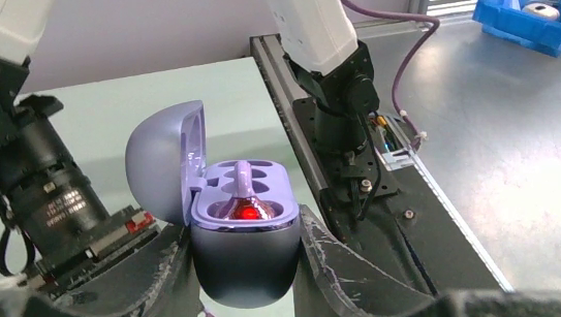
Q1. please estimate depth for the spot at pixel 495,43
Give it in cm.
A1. 74.5 cm

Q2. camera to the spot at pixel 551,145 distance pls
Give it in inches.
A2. 21.9 in

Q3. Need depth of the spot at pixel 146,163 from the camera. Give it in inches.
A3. 4.1 in

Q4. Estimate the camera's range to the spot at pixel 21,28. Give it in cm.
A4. 25.5 cm

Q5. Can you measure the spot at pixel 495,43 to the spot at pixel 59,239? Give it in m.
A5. 0.716 m

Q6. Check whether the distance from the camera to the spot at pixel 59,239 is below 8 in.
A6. no

